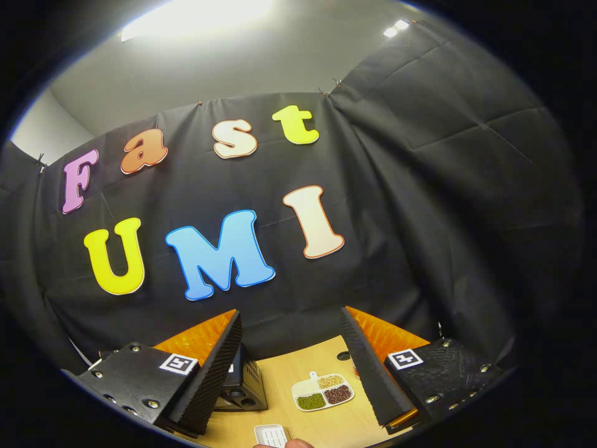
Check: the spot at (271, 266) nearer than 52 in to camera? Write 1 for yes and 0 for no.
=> 1
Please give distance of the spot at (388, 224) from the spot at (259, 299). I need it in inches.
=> 24.4 in
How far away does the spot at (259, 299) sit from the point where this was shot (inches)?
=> 24.7 in
